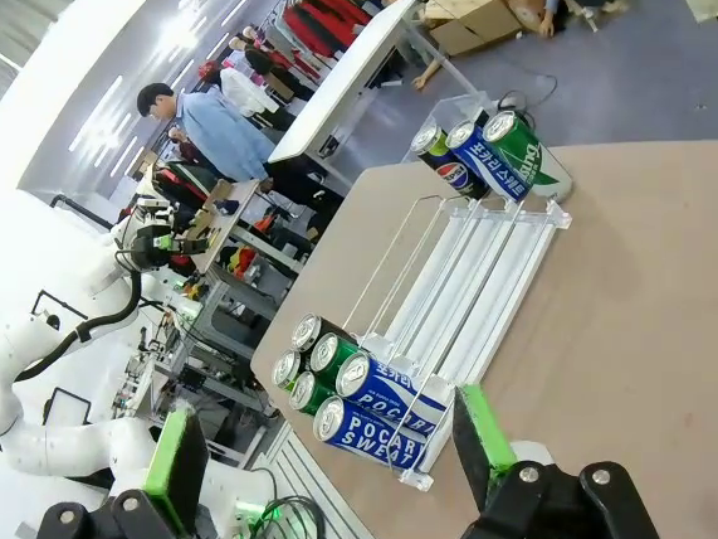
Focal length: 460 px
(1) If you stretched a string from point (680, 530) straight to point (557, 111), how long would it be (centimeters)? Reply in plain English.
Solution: Taking depth into account, point (680, 530) and point (557, 111) are 225.2 cm apart.
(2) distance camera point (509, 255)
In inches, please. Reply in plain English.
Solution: Looking through the camera, point (509, 255) is about 22.9 in away.
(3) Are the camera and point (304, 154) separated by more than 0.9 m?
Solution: yes
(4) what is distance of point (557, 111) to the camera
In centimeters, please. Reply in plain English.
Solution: Along the camera's viewing axis, point (557, 111) is 210.8 cm out.
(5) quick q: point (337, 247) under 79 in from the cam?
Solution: yes
